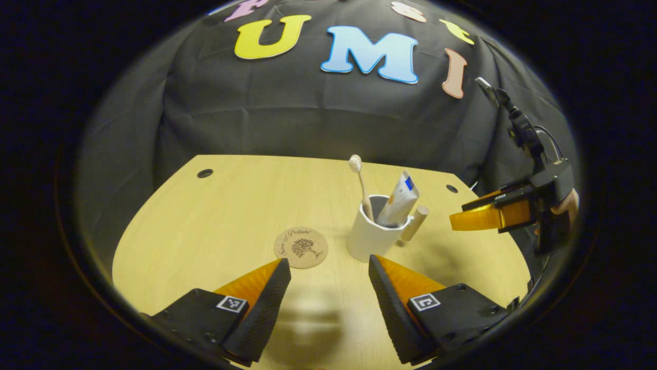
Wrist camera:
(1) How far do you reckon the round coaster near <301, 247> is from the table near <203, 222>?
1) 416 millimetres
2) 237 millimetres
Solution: 2
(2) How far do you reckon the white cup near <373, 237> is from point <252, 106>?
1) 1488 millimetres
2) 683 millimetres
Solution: 2
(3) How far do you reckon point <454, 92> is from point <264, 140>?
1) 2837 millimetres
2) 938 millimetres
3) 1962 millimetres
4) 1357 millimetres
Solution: 2
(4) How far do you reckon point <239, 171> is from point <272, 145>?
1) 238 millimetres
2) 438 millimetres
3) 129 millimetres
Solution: 1
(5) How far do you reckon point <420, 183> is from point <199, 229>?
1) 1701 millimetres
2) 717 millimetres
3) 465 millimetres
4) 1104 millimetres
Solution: 2
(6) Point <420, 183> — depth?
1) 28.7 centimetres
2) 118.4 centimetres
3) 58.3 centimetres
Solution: 3
